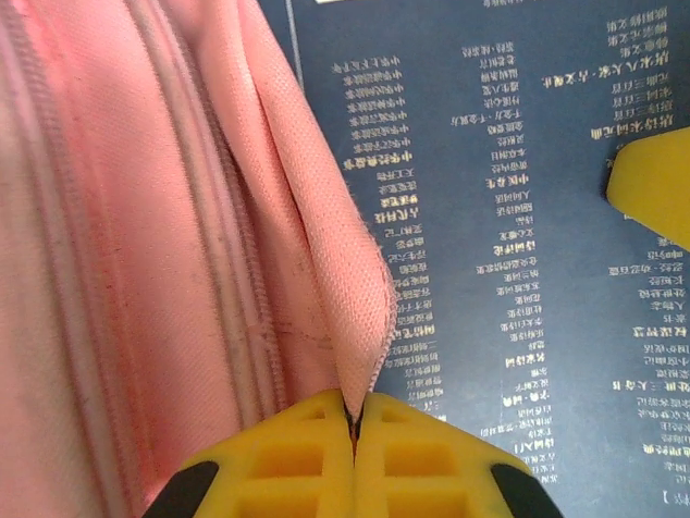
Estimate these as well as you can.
Query: how far away is the spot at (493, 370) from the camera in this shot
Result: About 0.111 metres from the camera.
Query: In this picture, how far from the camera is the student bag seen at (162, 270)?
Result: 0.096 metres.
Query: Quick one: depth of the spot at (33, 39)?
Result: 0.087 metres from the camera.
Query: Estimate depth: the spot at (297, 397).
Result: Its depth is about 0.104 metres.
